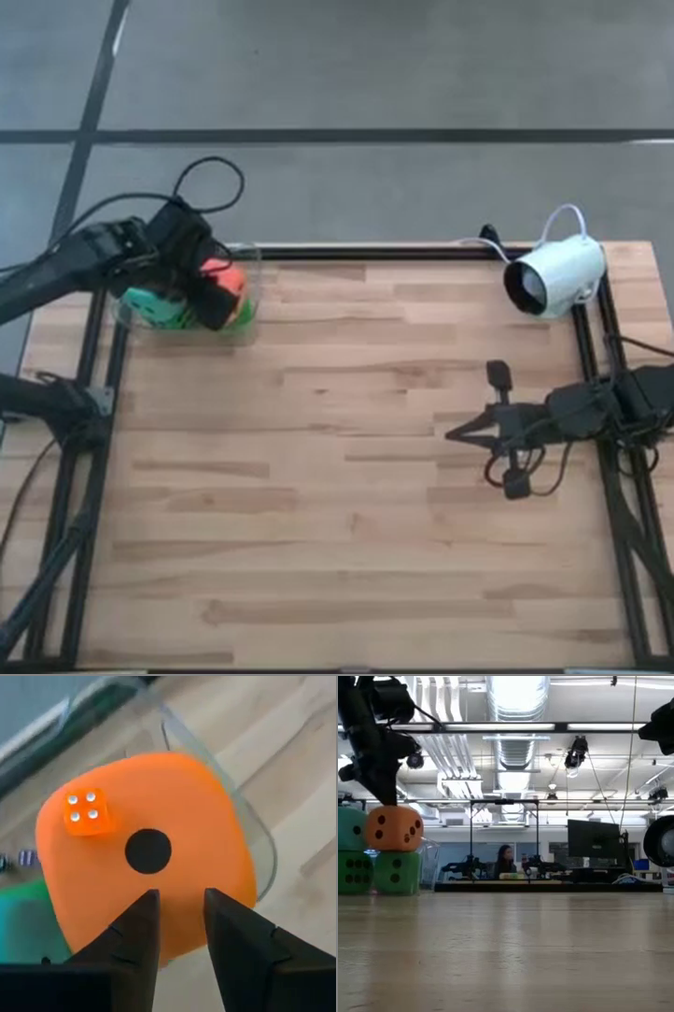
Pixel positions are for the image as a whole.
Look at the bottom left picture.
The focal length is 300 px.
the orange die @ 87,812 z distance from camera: 0.11 m
